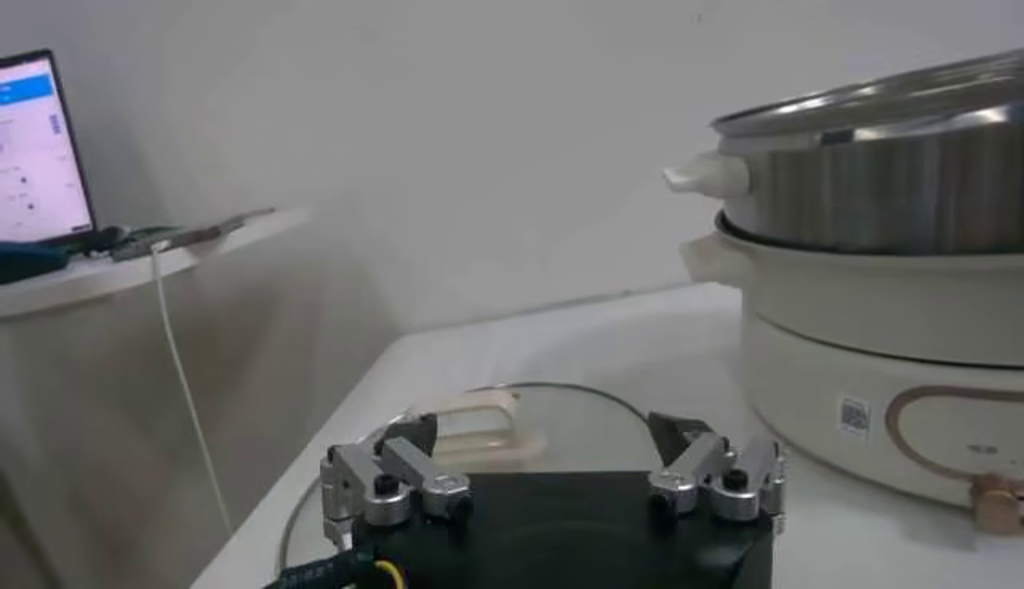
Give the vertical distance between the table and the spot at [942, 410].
2.6 inches
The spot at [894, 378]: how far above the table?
3.1 inches
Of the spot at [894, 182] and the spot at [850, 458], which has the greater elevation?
the spot at [894, 182]
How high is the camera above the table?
9.2 inches
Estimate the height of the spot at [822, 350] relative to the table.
3.4 inches
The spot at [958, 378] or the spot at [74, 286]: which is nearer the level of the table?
the spot at [958, 378]
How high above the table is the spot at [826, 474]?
0.0 inches
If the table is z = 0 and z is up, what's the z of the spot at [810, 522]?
0.0 inches
